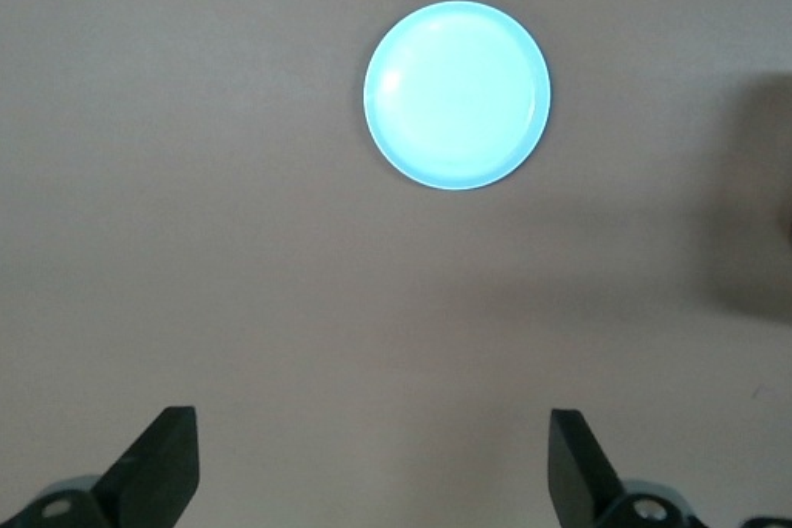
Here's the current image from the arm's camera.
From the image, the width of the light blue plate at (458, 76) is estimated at 18.5 centimetres.
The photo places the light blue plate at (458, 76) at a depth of 60.4 centimetres.
